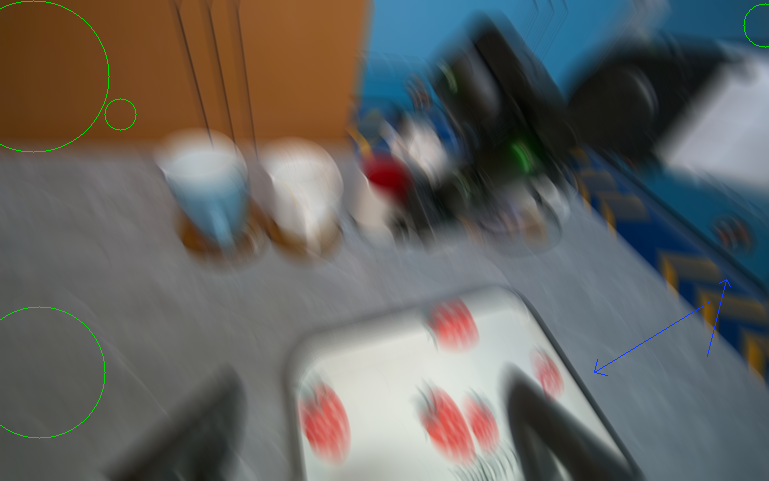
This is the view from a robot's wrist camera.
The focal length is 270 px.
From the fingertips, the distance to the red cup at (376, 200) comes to 28.1 cm.
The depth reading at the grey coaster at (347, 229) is 43.7 cm.
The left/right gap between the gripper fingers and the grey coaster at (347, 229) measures 3.9 cm to the left.
